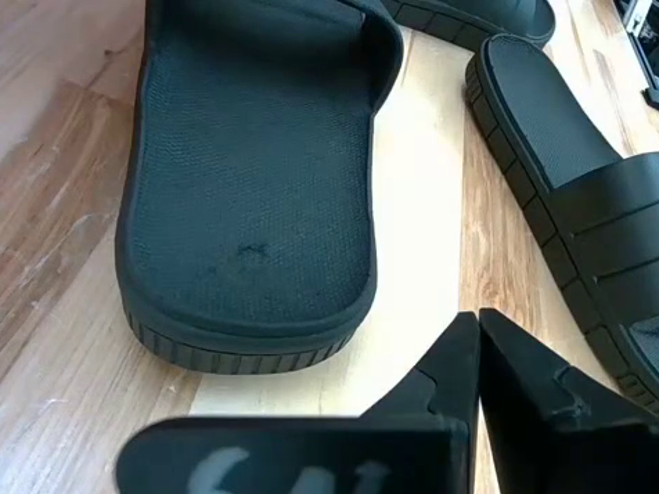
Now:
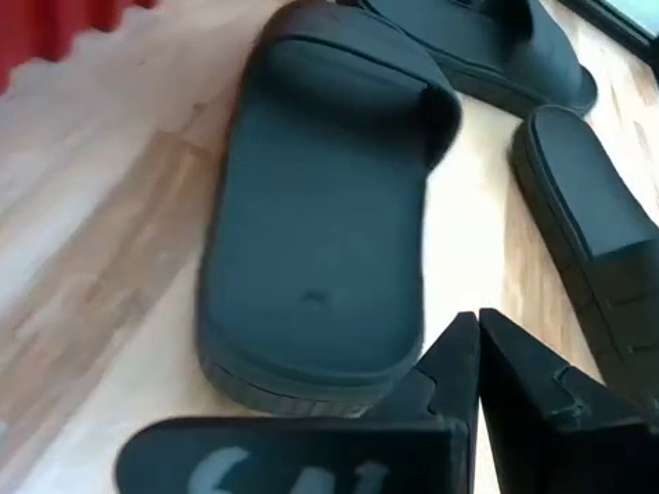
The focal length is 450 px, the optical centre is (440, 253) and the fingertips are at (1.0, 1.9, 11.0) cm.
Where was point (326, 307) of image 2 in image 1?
[265, 258]
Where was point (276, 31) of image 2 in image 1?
out of view
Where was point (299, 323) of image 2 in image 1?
[236, 276]
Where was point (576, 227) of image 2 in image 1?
[535, 159]
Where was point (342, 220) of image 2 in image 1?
[279, 167]
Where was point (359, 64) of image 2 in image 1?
out of view
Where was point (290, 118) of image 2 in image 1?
[211, 59]
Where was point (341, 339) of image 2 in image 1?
[284, 289]
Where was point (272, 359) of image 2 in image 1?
[206, 315]
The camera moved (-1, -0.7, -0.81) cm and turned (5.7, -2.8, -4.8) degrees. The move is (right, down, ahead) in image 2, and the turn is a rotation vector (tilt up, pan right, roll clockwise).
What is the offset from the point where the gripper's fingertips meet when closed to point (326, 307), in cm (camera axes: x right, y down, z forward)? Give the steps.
In image 1: (265, 258)
Lens distortion: small
Without the rotation = (265, 258) rotated by (-5.7, 2.8, 4.8) degrees = (287, 289)
Parallax in x = 287 - 326 = -39 px
Pixels from centre = 287 - 440 = -153 px
Depth = (focal length * move right - pixels from centre * move ahead) / parallax = (450 * (-1) - (-153) * (-0.81)) / (-39) = (-450 - 123.93) / (-39) = -573.93 / (-39) = 14.7 cm
Right of the camera = (x - centre x) * depth / focal length = (326 - 440) * 14.7 / 450 = -3.7 cm
Down from the camera = (y - centre y) * depth / focal length = (307 - 253) * 14.7 / 450 = 1.8 cm
Offset = (right, down, depth) - fingertips = (-3.7, 1.8, 14.7) - (1.0, 1.9, 11.0) = (-4.7, -0.1, 3.7) cm
Between the fingers? no
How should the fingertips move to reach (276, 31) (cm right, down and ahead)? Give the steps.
In image 1: out of view, so can't triangulate
Depth ~ 20.2 cm
Right of the camera ~ -7.5 cm
Down from the camera ~ -10.1 cm
Offset = (right, down, depth) - fingertips = (-7.5, -10.1, 20.2) - (1.0, 1.9, 11.0) = (-8.5, -12.0, 9.2) cm
Between the fingers? no
